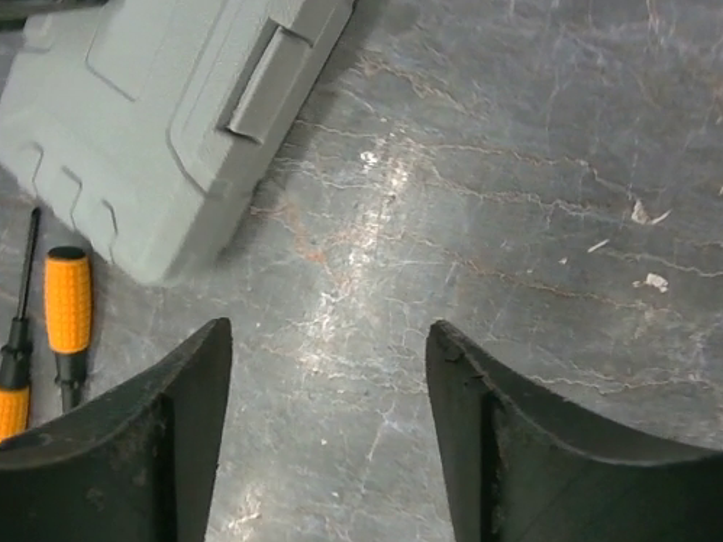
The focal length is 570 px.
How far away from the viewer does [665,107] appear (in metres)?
0.198

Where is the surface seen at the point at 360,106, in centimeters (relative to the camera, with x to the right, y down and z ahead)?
(-0.1, -6.8, 23.6)

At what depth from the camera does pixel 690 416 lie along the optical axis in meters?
0.210

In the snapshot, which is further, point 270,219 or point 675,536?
point 270,219

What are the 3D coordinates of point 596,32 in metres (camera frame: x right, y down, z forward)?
(0.082, -0.084, 0.202)

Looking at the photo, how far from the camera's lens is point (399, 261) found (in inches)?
9.45

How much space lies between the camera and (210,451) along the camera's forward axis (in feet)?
0.401

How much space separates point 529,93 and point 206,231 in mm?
138

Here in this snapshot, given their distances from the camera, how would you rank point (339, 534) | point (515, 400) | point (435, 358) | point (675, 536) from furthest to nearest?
point (339, 534)
point (435, 358)
point (515, 400)
point (675, 536)

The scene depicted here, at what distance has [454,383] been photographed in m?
0.118

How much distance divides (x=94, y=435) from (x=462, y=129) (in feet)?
0.599

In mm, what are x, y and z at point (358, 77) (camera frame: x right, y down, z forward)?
(-1, -80, 234)

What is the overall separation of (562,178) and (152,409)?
17.4 centimetres

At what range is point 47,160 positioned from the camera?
0.238 meters

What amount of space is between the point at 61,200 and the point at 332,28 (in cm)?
13.7

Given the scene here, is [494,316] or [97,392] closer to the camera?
[494,316]

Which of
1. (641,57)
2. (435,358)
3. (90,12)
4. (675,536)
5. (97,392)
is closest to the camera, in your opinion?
(675,536)

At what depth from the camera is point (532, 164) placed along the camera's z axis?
0.216 meters

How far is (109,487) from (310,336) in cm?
19.4

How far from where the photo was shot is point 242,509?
290 millimetres

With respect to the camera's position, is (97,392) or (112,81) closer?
(112,81)

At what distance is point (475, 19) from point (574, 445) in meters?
0.185

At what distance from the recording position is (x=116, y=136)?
223mm
